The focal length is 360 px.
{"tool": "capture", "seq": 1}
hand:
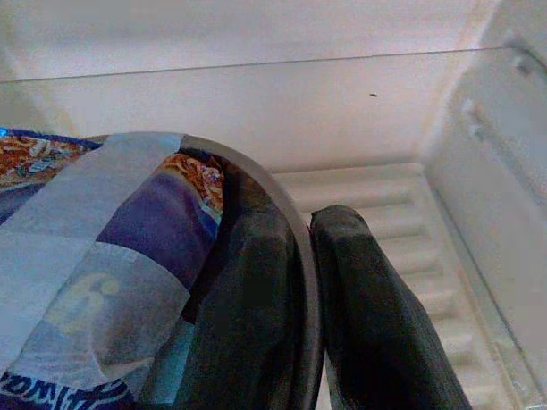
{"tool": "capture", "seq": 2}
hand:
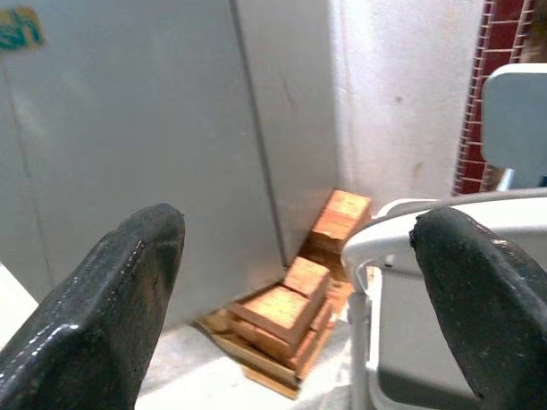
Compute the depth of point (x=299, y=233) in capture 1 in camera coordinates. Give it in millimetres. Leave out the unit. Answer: 90
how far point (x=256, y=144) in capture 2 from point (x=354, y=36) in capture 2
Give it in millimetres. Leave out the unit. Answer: 418
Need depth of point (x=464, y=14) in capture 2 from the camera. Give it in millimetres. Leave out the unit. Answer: 698
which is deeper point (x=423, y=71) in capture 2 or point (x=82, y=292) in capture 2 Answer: point (x=423, y=71) in capture 2
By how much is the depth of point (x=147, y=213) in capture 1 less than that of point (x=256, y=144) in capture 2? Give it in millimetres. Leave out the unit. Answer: 529
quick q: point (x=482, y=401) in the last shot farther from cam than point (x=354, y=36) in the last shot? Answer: No
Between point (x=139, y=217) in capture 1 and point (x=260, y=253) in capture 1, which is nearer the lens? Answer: point (x=260, y=253) in capture 1
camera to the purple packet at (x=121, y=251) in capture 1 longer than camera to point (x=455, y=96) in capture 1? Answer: No
